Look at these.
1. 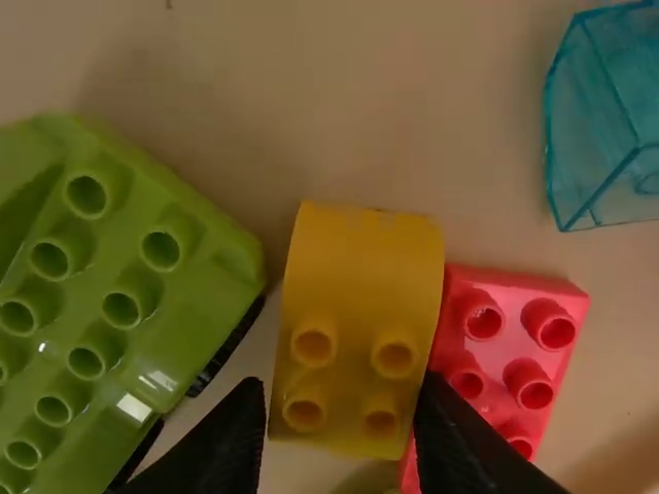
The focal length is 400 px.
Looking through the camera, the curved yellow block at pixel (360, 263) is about 78 mm away.
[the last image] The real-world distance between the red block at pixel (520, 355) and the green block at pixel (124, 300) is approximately 88 mm.
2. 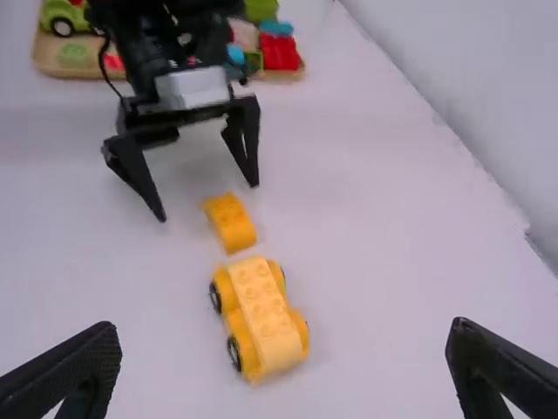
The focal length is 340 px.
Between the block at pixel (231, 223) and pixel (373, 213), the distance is 171 mm.
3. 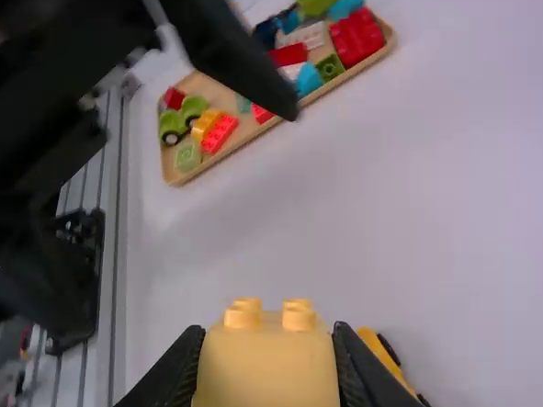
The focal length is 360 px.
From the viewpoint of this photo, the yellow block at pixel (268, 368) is 78 mm away.
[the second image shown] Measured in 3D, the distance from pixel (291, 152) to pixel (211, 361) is 263 mm.
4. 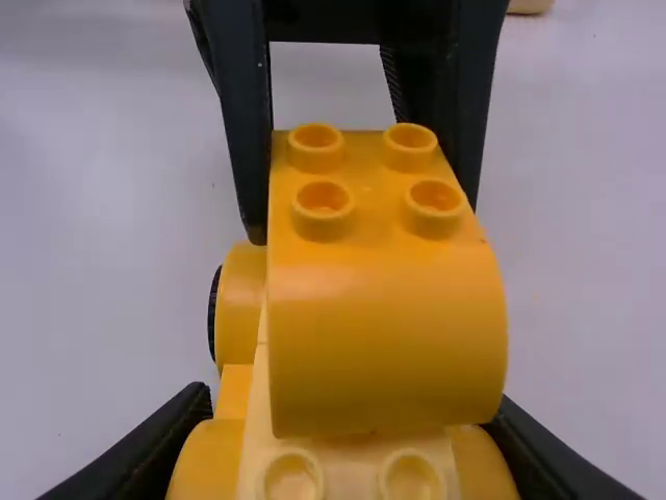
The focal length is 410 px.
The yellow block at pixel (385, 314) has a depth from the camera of 54 mm.
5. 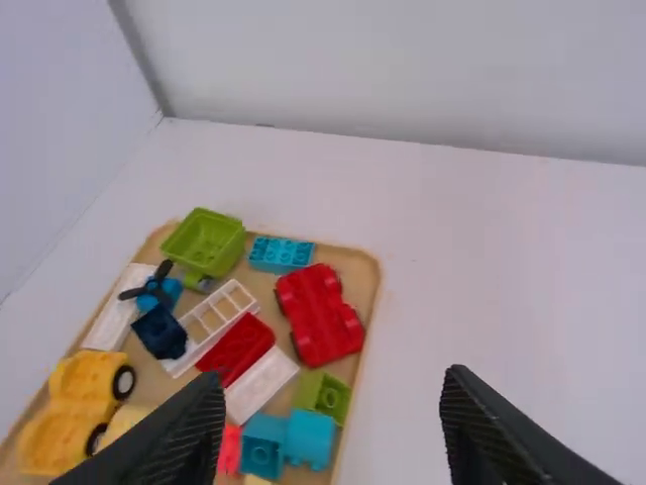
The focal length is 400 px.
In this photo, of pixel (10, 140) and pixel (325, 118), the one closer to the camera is pixel (10, 140).
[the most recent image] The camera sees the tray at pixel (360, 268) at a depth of 401 mm.
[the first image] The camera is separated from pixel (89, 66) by 91 mm.
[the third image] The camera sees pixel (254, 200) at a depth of 439 mm.
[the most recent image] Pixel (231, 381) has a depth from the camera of 325 mm.
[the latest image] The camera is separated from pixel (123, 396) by 339 mm.
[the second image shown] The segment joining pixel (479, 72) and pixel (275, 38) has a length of 318 mm.
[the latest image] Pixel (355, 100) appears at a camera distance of 525 mm.
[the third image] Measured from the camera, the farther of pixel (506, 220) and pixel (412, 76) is pixel (412, 76).
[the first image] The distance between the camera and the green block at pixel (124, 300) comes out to 81 mm.
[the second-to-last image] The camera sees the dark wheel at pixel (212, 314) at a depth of 92 mm.
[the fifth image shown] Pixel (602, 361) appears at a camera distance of 325 mm.
